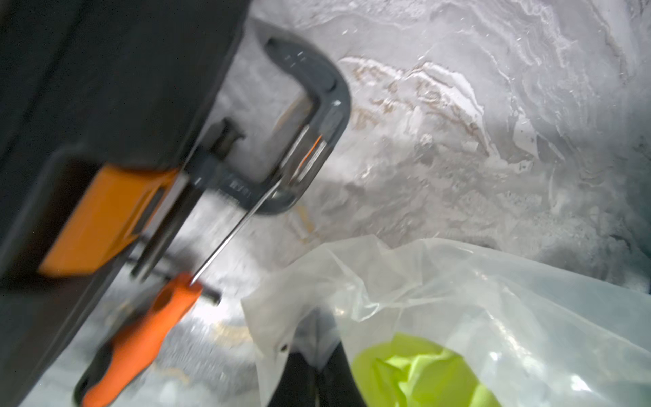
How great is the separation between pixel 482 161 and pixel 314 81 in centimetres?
13.5

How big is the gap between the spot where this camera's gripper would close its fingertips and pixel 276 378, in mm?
76

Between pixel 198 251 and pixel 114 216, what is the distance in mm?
62

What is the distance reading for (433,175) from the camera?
162 millimetres

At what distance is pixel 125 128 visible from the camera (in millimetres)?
73

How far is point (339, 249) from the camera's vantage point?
0.154 m

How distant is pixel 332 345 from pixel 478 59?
0.617 ft

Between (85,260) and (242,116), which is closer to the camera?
(85,260)

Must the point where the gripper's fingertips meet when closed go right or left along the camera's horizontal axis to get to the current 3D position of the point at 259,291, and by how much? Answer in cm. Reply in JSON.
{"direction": "left", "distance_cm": 4.0}

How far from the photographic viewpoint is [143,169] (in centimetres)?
8.5

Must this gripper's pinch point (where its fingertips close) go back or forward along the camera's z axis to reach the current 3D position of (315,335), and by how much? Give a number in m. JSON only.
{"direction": "back", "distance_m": 0.018}

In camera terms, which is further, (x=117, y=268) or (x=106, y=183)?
(x=117, y=268)

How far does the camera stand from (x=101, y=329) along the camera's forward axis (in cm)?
13.5

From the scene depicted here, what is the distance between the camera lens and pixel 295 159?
0.132m

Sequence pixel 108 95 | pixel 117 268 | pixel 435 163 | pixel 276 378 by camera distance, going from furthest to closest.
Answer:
pixel 435 163, pixel 276 378, pixel 117 268, pixel 108 95

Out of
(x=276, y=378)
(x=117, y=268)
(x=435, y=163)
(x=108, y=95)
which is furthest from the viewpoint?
(x=435, y=163)

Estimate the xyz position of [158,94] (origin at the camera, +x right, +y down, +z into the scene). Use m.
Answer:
(-0.056, -0.032, 0.079)

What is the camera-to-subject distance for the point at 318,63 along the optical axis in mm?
127

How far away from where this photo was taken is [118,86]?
6.8cm

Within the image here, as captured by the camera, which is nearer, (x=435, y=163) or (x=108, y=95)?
(x=108, y=95)

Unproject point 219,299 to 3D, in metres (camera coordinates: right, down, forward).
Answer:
(-0.063, 0.061, 0.141)

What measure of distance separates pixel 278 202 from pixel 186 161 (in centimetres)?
5.1

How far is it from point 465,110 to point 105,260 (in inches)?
8.46

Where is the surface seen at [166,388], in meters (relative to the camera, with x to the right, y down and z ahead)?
(-0.100, 0.117, 0.146)

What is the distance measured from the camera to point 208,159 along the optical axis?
113 millimetres

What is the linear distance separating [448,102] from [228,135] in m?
0.145

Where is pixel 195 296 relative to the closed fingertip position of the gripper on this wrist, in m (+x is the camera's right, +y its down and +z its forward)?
(-0.068, 0.001, 0.027)
